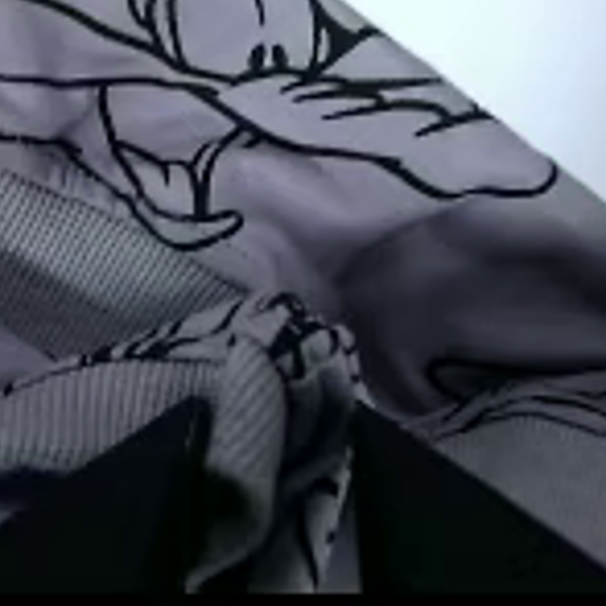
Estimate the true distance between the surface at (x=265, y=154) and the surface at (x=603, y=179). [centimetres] Around 7.7 cm, point to point.
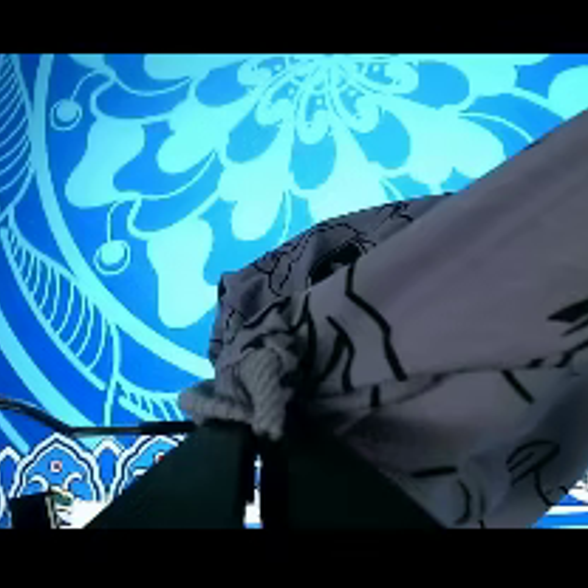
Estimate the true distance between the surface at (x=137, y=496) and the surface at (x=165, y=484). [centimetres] Around 0.7 cm, point to point.
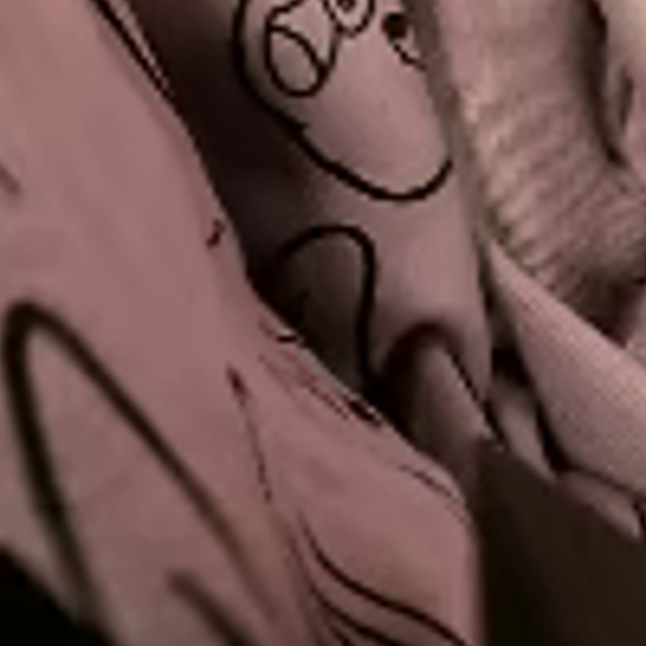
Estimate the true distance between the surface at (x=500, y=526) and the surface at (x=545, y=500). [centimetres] Around 0.6 cm, point to point.
